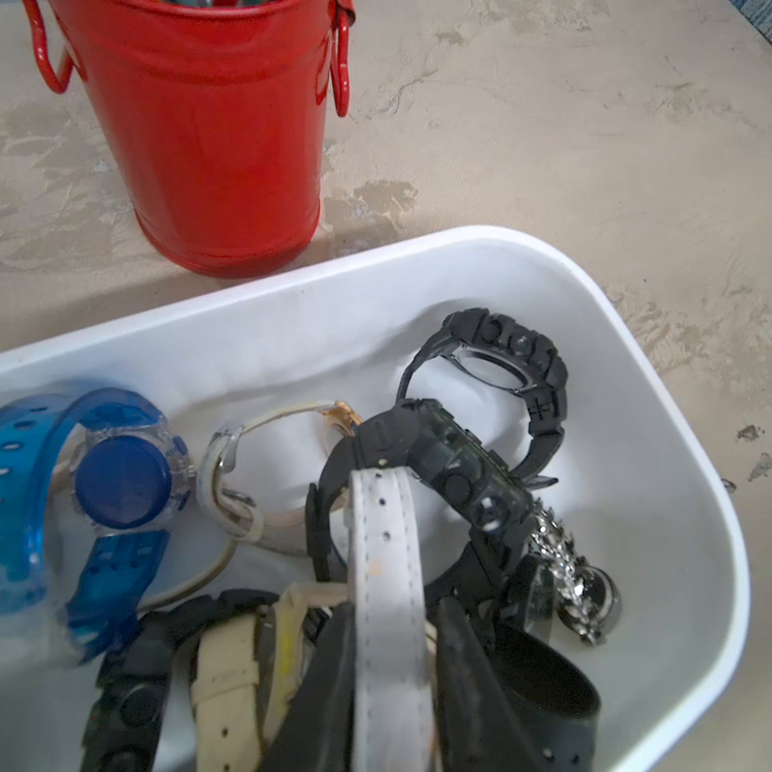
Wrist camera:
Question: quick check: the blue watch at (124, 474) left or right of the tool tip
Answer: left

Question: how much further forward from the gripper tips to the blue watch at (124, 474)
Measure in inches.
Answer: about 2.0 inches

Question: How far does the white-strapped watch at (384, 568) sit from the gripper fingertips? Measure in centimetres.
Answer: about 1.7 centimetres

